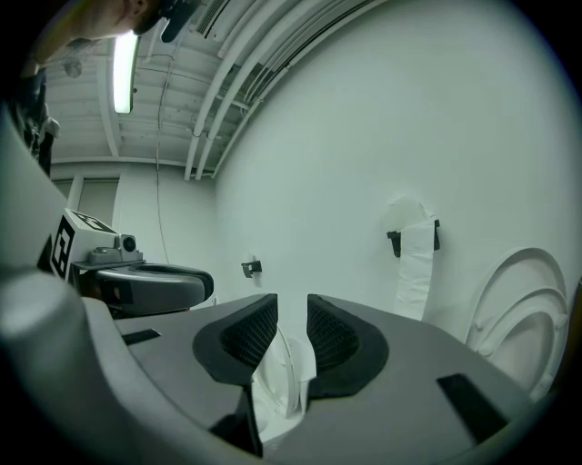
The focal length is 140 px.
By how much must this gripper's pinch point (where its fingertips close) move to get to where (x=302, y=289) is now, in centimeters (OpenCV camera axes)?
(7.4, 31.0, 69.2)

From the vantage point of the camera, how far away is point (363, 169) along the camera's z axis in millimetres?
524

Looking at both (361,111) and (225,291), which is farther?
(225,291)

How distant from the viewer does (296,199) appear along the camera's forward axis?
0.809 metres

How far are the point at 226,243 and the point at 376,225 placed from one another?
1695 mm

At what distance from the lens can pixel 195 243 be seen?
67.85 inches

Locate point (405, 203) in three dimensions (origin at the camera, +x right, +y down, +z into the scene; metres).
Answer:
(0.420, -0.097, 0.419)

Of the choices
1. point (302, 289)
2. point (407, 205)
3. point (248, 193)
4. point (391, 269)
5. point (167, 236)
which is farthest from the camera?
point (167, 236)

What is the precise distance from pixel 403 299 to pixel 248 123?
1866mm

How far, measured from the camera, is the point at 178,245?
1.577 meters

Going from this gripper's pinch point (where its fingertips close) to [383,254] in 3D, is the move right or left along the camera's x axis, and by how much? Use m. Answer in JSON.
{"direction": "right", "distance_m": 0.372}

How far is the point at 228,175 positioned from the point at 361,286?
182.7 centimetres

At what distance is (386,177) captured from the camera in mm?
461

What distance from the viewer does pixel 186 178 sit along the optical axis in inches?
70.33

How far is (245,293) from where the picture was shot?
1.379m

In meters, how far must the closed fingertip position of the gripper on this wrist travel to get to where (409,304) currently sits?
0.490

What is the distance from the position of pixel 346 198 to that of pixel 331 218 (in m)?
0.118

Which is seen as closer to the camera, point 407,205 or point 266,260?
point 407,205

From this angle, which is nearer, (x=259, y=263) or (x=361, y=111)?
(x=361, y=111)

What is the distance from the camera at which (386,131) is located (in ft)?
1.417

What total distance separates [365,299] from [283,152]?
3.271ft

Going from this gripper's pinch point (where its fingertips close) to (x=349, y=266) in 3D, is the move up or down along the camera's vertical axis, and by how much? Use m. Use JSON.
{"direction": "down", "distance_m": 0.114}

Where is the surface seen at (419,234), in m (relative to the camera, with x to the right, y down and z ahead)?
(0.375, 0.014, 0.316)

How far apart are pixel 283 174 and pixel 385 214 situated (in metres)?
0.665

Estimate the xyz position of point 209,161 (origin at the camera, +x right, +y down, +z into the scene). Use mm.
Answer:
(-1388, -1171, 1994)

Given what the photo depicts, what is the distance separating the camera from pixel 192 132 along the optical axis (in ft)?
3.763

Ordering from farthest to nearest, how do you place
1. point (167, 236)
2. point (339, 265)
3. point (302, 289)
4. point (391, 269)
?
1. point (167, 236)
2. point (302, 289)
3. point (339, 265)
4. point (391, 269)
